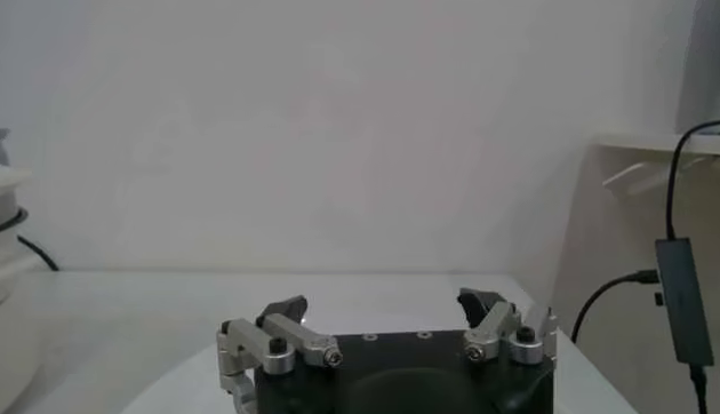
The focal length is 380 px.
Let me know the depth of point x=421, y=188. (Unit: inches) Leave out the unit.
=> 21.8
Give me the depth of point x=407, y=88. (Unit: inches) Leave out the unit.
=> 20.4
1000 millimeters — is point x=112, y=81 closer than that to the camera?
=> Yes
